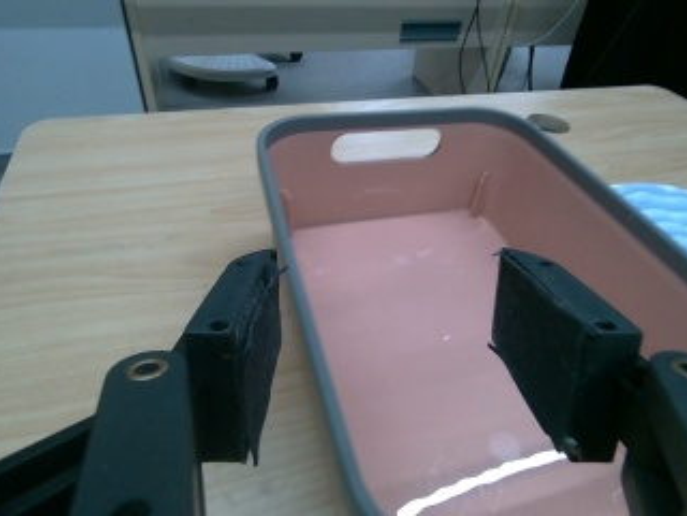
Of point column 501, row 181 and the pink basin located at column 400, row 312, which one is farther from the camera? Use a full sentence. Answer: Looking at the pink basin located at column 400, row 312 and point column 501, row 181, the one further back is point column 501, row 181.
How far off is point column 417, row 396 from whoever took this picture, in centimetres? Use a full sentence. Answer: Point column 417, row 396 has a depth from the camera of 25.7 centimetres.
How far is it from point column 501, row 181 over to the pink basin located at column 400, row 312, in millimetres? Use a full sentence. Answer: The vector from point column 501, row 181 to the pink basin located at column 400, row 312 has a length of 135 millimetres.
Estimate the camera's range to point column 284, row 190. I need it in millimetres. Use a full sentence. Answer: In camera coordinates, point column 284, row 190 has a depth of 326 millimetres.
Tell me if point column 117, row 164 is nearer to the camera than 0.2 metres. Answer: no
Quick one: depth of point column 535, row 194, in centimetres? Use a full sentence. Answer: The distance from the camera to point column 535, row 194 is 32.2 centimetres.
